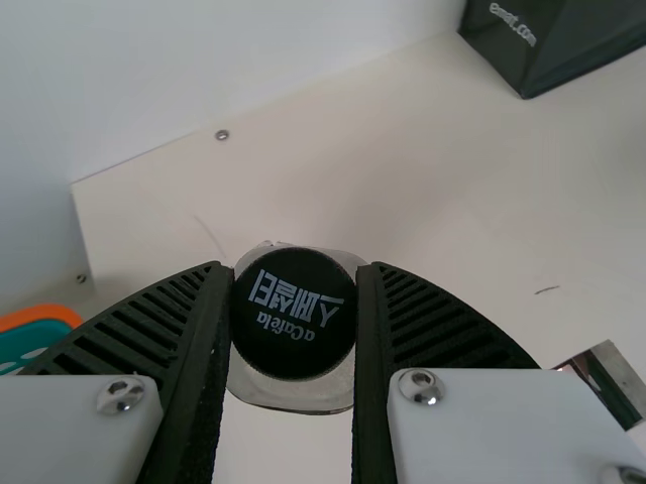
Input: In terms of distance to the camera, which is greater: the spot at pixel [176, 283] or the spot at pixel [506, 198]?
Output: spot at pixel [506, 198]
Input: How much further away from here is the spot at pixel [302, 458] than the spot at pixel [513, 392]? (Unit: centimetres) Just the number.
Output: 23.6
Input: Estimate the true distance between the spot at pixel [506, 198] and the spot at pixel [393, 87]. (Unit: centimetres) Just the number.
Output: 18.0
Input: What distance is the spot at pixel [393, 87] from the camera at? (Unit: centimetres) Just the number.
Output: 45.3
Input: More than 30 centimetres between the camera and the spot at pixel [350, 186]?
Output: Yes
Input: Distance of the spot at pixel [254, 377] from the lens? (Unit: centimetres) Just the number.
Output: 12.6
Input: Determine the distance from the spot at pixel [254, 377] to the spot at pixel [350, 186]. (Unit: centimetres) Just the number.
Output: 29.5
